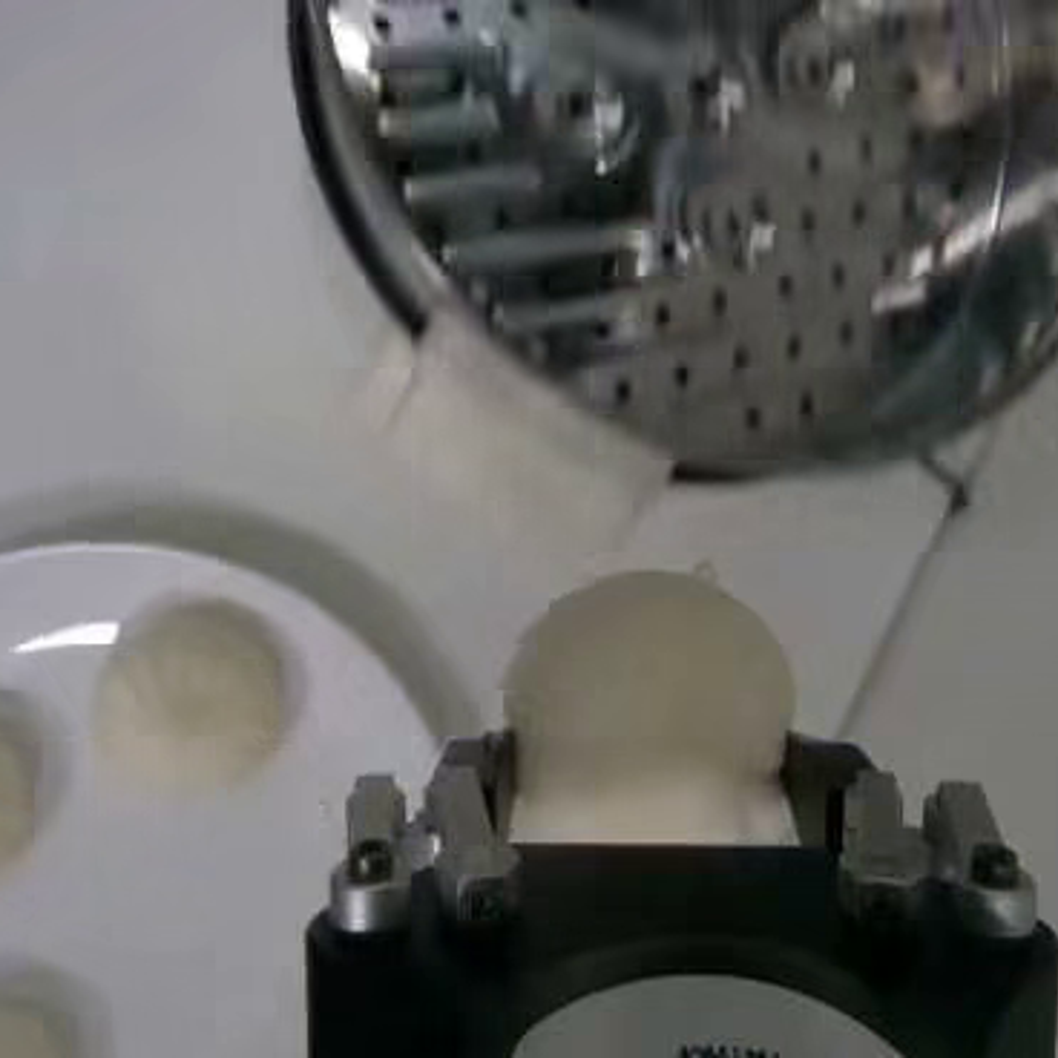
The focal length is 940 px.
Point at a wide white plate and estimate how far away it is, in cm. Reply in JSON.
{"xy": [150, 909], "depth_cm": 43.1}
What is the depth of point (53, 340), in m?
0.415
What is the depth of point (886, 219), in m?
0.381
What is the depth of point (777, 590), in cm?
53.5
